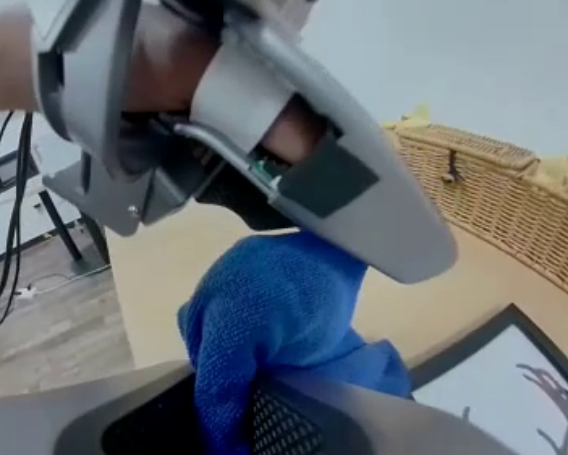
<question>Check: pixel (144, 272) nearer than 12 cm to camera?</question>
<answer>Nope</answer>
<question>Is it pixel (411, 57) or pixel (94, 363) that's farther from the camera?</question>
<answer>Pixel (94, 363)</answer>
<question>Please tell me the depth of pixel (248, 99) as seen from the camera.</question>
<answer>6.5 cm</answer>
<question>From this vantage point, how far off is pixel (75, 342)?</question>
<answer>93.4 cm</answer>
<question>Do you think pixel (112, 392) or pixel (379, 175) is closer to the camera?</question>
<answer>Pixel (112, 392)</answer>
